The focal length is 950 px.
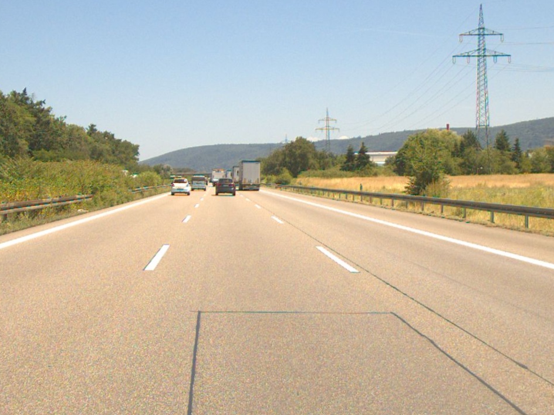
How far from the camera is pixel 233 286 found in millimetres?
13757

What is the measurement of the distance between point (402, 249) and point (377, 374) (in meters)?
13.9

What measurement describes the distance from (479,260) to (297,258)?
3.50 meters

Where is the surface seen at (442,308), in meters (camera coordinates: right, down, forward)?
(1.99, 1.16, 11.53)

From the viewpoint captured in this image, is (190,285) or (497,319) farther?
(190,285)

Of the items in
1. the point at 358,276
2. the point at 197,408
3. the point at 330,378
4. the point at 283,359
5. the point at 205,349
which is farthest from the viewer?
the point at 358,276

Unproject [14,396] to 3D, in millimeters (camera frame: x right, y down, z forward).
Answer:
(-1850, 1274, 6673)

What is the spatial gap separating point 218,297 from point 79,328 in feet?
9.73

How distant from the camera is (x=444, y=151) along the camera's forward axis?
6149cm

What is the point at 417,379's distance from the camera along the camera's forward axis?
24.4 feet

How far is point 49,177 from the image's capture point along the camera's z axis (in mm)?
39022

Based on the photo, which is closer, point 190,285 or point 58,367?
point 58,367

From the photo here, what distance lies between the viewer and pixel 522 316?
35.4 feet

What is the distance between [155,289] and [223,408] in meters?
6.77

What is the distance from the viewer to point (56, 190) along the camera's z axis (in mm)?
37028

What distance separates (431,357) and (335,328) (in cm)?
172

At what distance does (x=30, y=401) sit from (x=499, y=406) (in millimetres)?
3209

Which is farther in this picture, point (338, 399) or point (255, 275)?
point (255, 275)

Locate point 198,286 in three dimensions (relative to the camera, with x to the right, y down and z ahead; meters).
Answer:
(-1.14, 1.08, 13.71)

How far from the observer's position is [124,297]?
12.2 meters

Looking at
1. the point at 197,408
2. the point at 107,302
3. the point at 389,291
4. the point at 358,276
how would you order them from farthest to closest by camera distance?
1. the point at 358,276
2. the point at 389,291
3. the point at 107,302
4. the point at 197,408

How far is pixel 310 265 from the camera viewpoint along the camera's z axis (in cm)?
1725

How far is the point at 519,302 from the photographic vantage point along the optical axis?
12217 mm
